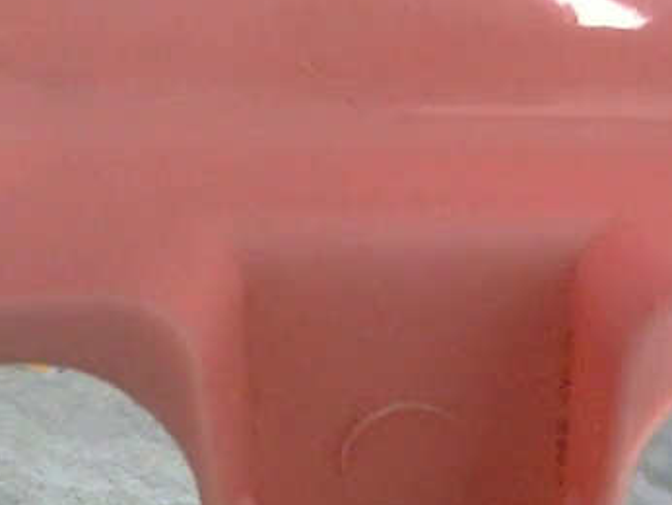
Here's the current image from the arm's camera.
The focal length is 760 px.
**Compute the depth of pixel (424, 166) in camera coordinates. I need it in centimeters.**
5.8 cm

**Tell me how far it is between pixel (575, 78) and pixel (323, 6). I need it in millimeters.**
24 mm

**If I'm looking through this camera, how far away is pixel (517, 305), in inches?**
2.0 in

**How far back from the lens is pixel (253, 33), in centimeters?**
7.2 cm

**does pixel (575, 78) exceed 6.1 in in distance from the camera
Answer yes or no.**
no

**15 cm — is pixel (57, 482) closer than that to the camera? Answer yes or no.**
no

